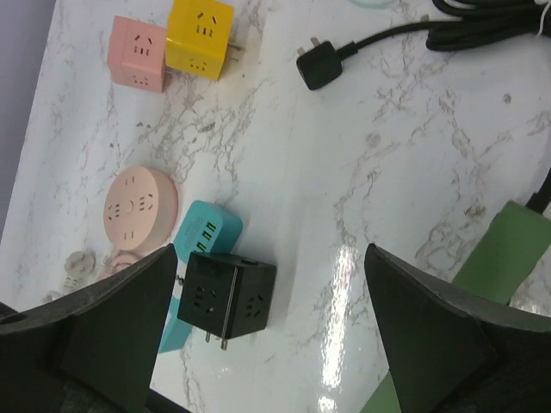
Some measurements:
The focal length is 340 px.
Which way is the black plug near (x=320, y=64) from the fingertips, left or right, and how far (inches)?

The TCP must translate sideways to align with the black plug near (x=320, y=64), by 1.7 inches to the right.

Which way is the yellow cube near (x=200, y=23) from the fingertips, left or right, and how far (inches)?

The TCP must translate sideways to align with the yellow cube near (x=200, y=23), by 2.7 inches to the left.

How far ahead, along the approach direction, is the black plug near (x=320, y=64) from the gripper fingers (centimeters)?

In the gripper's forward direction, the gap from the tips to the black plug near (x=320, y=64) measures 19.6 centimeters.

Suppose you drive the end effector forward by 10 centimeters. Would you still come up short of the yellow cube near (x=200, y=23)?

yes

